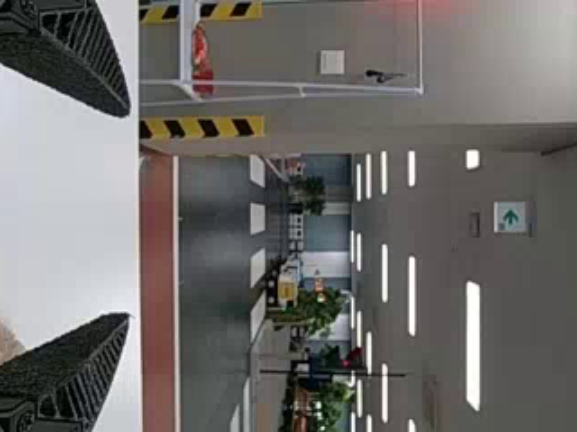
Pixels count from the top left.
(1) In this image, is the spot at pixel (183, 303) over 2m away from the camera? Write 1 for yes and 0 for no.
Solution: 1
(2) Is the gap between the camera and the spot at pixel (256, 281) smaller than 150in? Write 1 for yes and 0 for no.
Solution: 0
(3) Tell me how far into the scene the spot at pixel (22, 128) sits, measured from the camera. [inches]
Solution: 14.8
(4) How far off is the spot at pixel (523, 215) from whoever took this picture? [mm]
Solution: 2864
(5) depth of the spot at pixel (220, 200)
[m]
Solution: 4.627
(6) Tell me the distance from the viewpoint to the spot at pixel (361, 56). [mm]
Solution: 2039
